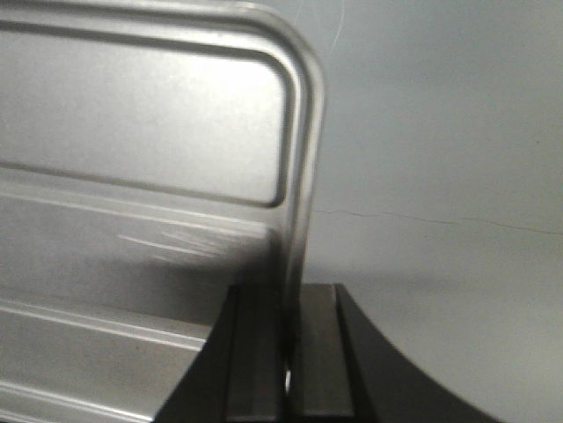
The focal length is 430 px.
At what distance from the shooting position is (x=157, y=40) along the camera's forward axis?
4.03 inches

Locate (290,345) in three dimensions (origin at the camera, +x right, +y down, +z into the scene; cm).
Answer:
(0.2, 3.4, 9.9)

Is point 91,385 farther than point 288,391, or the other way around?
point 91,385

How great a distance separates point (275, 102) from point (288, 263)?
4.1 centimetres

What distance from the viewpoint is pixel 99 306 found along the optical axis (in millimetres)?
132

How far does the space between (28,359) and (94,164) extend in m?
0.081

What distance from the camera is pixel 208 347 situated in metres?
0.086

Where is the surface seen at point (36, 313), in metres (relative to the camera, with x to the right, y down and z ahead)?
(-0.078, 0.038, 0.140)

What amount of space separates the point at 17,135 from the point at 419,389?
115 millimetres

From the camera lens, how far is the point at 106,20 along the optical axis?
0.331ft

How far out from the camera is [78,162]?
4.60 inches

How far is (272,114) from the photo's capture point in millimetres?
105

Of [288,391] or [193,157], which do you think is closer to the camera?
[288,391]

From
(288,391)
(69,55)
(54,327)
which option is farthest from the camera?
(54,327)

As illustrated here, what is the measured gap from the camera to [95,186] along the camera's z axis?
0.119 m

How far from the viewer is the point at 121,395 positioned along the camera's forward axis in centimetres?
14.7

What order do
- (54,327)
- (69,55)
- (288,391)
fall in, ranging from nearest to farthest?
(288,391), (69,55), (54,327)

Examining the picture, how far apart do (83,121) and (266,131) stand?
48mm

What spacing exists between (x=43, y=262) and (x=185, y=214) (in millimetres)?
48

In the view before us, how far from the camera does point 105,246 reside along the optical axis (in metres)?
0.123

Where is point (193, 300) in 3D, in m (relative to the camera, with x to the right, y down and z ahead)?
(-0.025, 0.030, 0.125)

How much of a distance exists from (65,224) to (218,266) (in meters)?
0.045

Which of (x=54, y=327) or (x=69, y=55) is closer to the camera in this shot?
(x=69, y=55)
